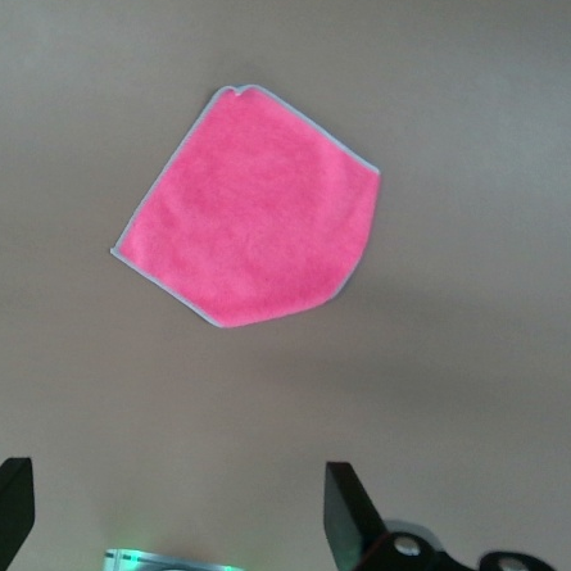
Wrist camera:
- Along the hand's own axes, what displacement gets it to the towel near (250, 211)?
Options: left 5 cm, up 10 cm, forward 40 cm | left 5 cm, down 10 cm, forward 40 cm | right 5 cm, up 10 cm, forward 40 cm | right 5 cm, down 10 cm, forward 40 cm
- right 5 cm, up 10 cm, forward 40 cm
